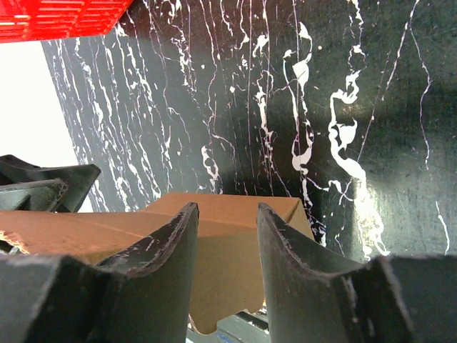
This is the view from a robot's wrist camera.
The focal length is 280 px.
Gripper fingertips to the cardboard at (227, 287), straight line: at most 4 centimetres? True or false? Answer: false
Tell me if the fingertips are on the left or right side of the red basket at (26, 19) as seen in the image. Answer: right
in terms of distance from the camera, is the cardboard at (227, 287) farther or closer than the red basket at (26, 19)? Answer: closer
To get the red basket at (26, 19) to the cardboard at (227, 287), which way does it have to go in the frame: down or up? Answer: down
